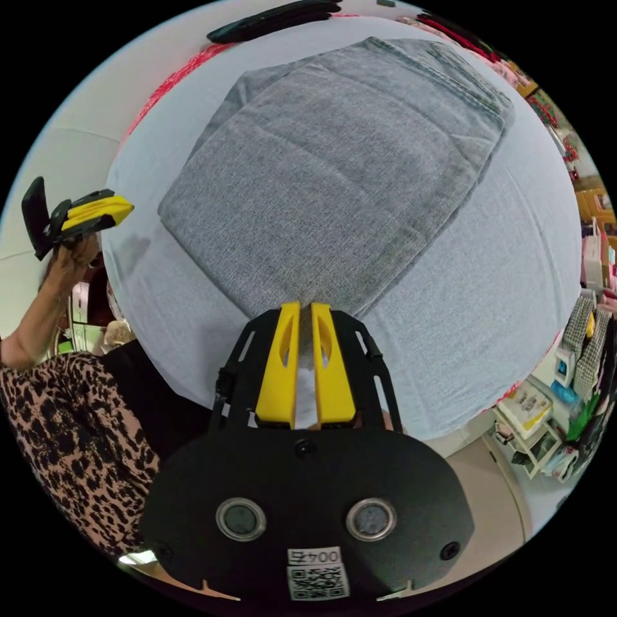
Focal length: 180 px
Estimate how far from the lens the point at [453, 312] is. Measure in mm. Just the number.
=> 162
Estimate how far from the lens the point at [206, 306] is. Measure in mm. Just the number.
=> 222
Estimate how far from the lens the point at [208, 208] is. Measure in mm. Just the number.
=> 180
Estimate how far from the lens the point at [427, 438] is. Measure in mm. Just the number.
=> 199
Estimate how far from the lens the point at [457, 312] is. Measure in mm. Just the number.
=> 161
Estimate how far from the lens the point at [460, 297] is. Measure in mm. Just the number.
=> 157
